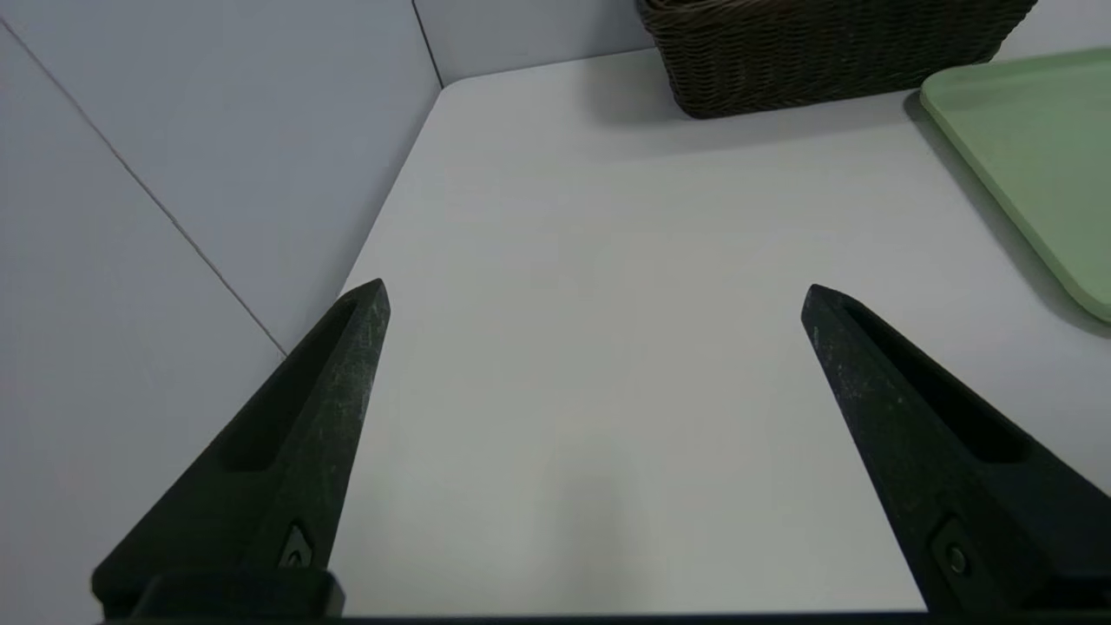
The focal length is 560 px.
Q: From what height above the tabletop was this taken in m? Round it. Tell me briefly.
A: The lens's height over the tabletop is 0.24 m.
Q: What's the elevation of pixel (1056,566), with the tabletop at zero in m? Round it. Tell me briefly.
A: Measured up from the tabletop, pixel (1056,566) is at 0.17 m.
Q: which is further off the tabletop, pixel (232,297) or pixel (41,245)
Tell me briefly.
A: Of pixel (232,297) and pixel (41,245), pixel (41,245) is higher.
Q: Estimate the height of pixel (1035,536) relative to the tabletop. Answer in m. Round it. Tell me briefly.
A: Pixel (1035,536) is 0.17 m above the tabletop.
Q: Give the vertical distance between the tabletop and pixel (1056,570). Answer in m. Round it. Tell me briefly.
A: Relative to the tabletop, the height of pixel (1056,570) is 0.17 m.
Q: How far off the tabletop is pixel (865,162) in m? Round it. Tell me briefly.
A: Pixel (865,162) is 0.00 m above the tabletop.
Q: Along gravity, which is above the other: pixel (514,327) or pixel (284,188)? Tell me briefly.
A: The one that's higher is pixel (284,188).
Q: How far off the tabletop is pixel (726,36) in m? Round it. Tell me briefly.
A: Relative to the tabletop, the height of pixel (726,36) is 0.08 m.
